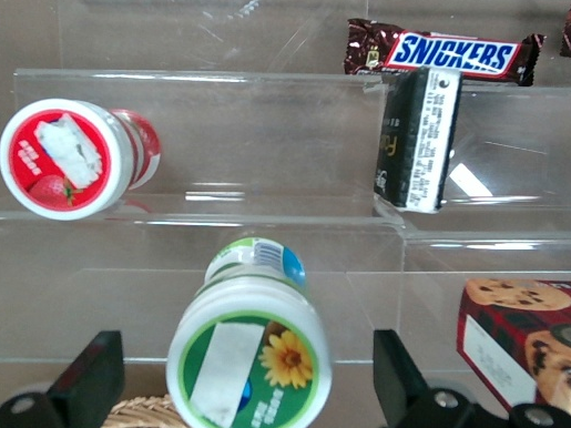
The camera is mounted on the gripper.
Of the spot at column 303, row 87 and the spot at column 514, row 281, the spot at column 514, row 281 is higher.
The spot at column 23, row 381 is 0.0 inches above the tabletop.
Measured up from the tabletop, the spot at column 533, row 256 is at 5.9 inches.
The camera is 14.2 inches above the tabletop.
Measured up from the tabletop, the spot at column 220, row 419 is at 9.2 inches.
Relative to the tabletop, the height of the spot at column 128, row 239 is 5.6 inches.
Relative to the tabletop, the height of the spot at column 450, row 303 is 5.7 inches.
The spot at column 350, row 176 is 3.1 inches above the tabletop.
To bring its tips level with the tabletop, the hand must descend 8.4 inches.
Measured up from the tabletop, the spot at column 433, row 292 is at 5.7 inches.
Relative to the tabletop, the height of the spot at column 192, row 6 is 0.0 inches.
